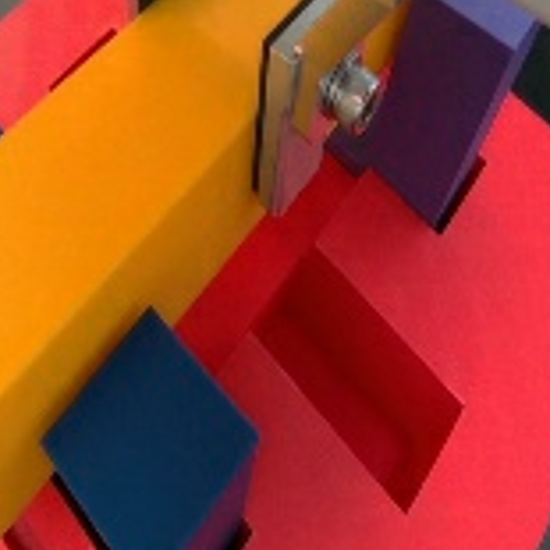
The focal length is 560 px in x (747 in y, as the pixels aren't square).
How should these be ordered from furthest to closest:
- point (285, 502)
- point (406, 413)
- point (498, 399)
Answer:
1. point (406, 413)
2. point (498, 399)
3. point (285, 502)

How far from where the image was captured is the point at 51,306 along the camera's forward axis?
3.77 inches

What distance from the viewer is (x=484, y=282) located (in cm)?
20.4

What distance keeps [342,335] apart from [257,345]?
0.05 metres

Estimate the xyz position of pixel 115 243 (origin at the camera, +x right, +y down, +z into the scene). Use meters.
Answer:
(-0.030, -0.005, 0.103)

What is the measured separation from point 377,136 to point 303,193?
3.2cm

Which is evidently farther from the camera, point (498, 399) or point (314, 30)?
point (498, 399)

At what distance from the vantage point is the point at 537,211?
21.7 centimetres

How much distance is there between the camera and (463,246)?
207 mm

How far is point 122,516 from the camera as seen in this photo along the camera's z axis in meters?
0.11

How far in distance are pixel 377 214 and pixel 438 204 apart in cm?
2.0

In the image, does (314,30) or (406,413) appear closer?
(314,30)

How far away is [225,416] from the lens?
115 millimetres

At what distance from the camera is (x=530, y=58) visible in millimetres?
295

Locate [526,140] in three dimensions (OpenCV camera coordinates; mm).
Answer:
(96, -40, 228)

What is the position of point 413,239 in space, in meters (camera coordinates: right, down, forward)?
(0.048, -0.010, 0.204)

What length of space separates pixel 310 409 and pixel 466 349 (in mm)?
56

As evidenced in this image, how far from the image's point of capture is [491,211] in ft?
0.70

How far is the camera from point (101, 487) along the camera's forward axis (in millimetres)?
107

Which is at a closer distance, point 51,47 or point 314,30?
point 314,30

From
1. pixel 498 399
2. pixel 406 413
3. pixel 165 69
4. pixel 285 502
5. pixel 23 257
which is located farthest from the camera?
pixel 406 413

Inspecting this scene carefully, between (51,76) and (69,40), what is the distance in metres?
0.01
